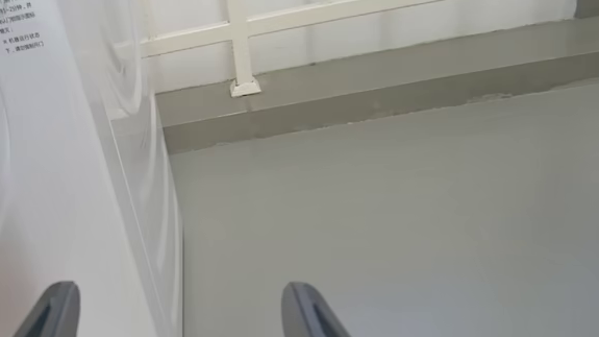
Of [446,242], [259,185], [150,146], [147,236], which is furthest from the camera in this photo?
[259,185]

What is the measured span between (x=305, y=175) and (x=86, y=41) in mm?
666

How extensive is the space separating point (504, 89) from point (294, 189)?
21.40 inches

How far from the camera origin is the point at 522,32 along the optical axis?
4.352 ft

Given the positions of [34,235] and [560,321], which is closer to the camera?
[34,235]

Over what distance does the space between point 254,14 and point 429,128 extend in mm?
430

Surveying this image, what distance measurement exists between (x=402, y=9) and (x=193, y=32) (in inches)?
19.67

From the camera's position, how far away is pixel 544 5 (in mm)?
1322

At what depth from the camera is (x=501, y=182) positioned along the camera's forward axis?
3.030 feet

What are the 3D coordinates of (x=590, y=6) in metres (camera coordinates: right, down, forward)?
(0.616, -0.348, 1.329)

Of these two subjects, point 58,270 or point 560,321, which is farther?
point 560,321

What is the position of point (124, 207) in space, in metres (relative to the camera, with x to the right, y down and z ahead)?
(-0.139, 0.030, 0.397)

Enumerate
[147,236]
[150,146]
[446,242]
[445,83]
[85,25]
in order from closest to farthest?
[85,25], [147,236], [150,146], [446,242], [445,83]

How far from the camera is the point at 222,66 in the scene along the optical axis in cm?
116.0

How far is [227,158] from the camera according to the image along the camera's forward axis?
3.535 ft

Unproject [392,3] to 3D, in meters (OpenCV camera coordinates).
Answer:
(0.177, -0.332, 1.151)

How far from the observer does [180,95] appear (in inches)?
45.40

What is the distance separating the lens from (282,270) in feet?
2.47

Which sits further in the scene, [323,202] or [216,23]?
[216,23]

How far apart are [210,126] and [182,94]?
14.1 cm

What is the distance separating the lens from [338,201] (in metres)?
0.91

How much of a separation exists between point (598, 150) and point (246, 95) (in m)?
0.63

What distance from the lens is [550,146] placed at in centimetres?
101.2
